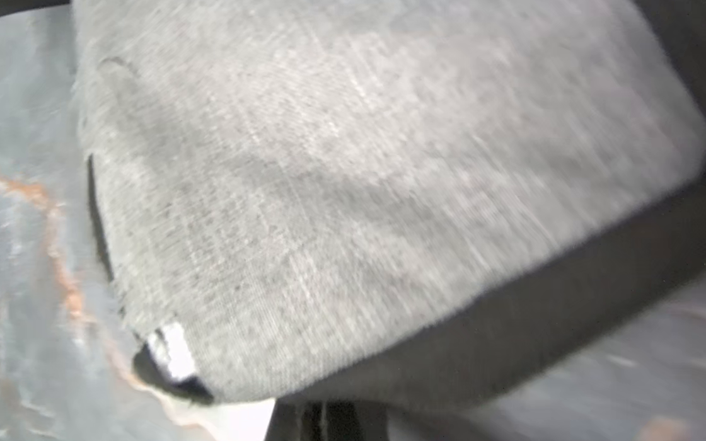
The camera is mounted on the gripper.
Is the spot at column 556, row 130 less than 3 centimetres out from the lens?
no

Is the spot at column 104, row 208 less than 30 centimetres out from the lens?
yes

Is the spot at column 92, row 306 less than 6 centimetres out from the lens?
no

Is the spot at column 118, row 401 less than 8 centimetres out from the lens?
no

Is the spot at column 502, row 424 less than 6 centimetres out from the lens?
no

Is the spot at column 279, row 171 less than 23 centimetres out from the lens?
yes

